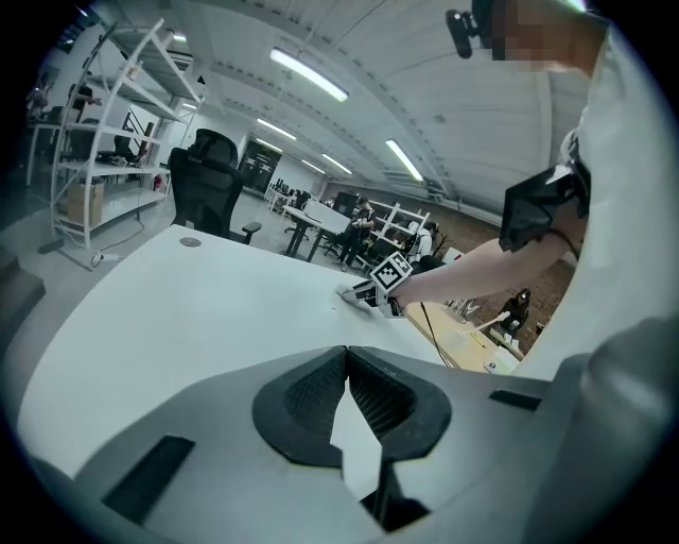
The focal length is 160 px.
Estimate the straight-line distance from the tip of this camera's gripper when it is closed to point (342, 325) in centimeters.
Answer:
26.4

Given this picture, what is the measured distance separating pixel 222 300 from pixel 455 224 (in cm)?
433.8

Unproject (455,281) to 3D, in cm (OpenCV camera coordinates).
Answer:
(22.9, 2.6, 28.8)

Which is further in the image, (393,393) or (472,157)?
(472,157)

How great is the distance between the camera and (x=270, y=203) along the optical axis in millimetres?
5344

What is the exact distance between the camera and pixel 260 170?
4.92 meters

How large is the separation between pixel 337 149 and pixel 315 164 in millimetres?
1177

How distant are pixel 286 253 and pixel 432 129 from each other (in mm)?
3114

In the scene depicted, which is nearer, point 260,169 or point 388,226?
point 388,226

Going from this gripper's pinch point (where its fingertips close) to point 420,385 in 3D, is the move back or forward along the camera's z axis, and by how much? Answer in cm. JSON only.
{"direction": "back", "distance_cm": 5.0}

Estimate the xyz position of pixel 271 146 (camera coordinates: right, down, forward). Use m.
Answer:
(-2.546, -4.314, 4.579)

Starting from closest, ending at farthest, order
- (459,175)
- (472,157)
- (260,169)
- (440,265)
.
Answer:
(440,265) < (472,157) < (459,175) < (260,169)

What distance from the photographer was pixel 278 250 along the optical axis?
264.6cm

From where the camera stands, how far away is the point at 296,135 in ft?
13.31

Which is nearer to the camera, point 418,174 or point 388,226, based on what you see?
point 418,174

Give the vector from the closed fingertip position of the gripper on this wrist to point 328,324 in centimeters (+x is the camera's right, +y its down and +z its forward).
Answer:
(-4.1, 7.1, 23.2)

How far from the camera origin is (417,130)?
2.00 meters

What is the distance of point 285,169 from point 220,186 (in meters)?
5.64

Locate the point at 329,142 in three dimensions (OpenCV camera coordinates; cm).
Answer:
(-41.1, -372.9, 405.6)

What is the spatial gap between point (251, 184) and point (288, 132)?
2.33m

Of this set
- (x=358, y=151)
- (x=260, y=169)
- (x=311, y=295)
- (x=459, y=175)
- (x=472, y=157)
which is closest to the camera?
(x=311, y=295)

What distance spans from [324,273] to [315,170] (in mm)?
5958

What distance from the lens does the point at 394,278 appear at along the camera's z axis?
372 mm

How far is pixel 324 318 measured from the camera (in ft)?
1.17

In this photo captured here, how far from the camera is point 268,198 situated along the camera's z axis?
17.461 feet

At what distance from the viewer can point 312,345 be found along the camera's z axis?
10.49 inches

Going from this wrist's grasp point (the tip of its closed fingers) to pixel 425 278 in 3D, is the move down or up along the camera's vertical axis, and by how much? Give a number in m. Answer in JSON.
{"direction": "up", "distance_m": 0.029}
